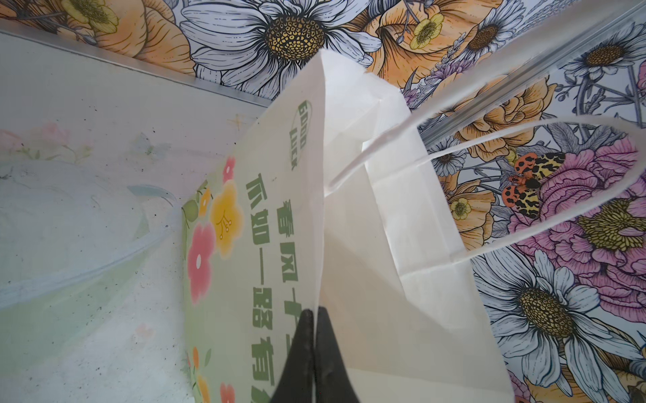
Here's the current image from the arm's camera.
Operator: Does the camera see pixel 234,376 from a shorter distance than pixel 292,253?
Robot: no
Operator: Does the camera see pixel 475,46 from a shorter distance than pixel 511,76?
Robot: yes
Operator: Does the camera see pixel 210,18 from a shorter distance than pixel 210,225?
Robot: no
